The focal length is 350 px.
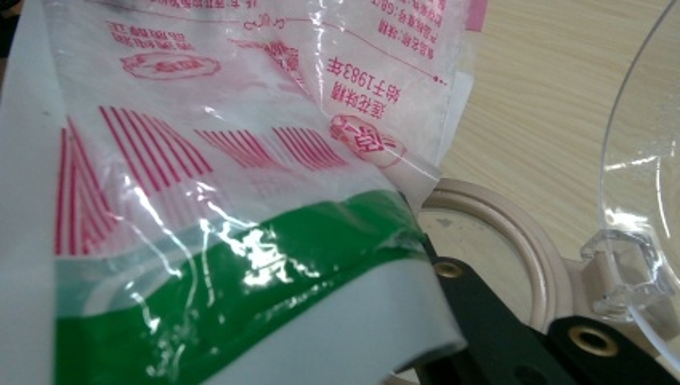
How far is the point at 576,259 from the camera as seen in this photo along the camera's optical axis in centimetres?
18.7

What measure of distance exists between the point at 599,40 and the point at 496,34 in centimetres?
8.3

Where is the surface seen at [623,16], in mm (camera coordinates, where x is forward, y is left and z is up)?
(304, -249, 154)

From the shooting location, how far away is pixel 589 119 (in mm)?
244

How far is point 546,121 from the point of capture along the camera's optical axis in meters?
0.253

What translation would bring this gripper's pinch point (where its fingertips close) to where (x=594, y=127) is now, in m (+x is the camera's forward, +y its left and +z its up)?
(0.127, -0.167, 0.051)

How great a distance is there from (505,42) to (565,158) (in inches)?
5.83

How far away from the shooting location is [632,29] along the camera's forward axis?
0.290 meters

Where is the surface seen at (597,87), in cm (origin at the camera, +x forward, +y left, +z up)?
(26.1, -19.5, 7.9)

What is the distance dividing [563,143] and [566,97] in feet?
0.164

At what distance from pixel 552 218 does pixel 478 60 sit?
174mm

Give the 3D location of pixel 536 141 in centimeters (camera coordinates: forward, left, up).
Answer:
(24.4, -13.8, 3.5)

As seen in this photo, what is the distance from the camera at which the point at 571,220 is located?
203 millimetres

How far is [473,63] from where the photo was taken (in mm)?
313

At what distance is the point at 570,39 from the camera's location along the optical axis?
0.303 metres

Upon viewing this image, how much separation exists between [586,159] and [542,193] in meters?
0.040

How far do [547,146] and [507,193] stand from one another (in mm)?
50

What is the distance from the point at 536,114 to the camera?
259 millimetres

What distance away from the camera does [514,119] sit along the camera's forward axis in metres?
0.261
